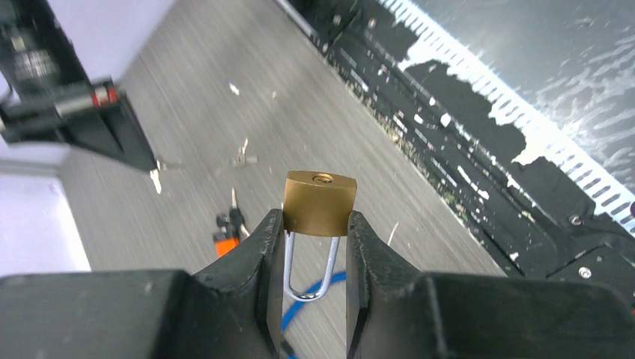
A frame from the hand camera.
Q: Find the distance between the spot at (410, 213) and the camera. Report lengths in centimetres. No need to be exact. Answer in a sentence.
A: Measured from the camera, the spot at (410, 213) is 42 cm away.
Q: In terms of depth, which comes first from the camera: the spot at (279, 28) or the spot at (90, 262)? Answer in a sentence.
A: Of the spot at (279, 28) and the spot at (90, 262), nearest the camera position is the spot at (279, 28).
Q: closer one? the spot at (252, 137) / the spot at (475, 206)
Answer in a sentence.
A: Of the spot at (252, 137) and the spot at (475, 206), the one in front from the camera's view is the spot at (475, 206).
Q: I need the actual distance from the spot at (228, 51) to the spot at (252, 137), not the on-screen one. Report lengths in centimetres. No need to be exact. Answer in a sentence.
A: The vector from the spot at (228, 51) to the spot at (252, 137) has a length of 18 cm.
